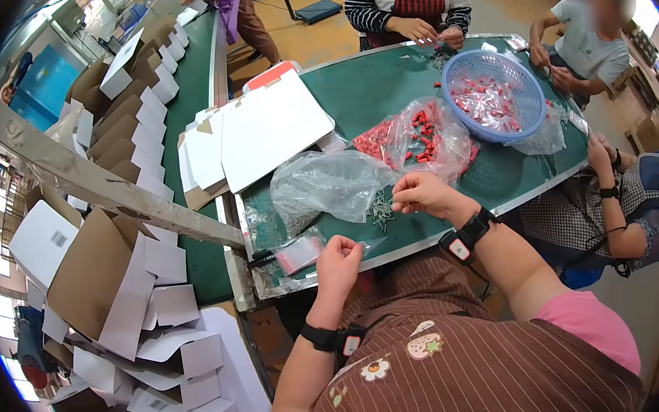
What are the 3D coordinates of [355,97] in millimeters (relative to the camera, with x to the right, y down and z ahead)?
(67, -292, 608)

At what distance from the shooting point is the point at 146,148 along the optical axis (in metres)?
0.581

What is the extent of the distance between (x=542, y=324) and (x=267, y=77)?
3.964 ft

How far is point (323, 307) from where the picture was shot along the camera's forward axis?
1.160 ft

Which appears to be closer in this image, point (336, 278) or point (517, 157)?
point (336, 278)

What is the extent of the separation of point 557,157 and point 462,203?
485mm

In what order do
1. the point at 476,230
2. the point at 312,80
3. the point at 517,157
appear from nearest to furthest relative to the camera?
1. the point at 476,230
2. the point at 517,157
3. the point at 312,80

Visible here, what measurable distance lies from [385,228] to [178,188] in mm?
583

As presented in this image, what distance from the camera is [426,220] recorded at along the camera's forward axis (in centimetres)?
49.5

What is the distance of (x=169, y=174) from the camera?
0.647m

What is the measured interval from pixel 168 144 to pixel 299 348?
2.491 feet

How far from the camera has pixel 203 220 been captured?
0.419m

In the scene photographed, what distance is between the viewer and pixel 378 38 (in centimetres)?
75.9

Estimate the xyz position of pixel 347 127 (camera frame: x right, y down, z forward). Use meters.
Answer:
(0.044, -0.197, 0.586)

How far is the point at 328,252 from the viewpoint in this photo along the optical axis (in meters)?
0.404

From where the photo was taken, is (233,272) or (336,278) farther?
(233,272)

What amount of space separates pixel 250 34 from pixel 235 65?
48.5 centimetres

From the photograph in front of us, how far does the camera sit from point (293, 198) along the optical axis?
0.511m

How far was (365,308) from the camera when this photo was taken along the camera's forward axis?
51.4 cm

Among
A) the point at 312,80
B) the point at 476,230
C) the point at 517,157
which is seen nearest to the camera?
the point at 476,230

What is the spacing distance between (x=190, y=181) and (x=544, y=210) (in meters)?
1.193

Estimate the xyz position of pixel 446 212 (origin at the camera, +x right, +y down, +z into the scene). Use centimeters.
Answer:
(20.5, 1.2, 39.2)
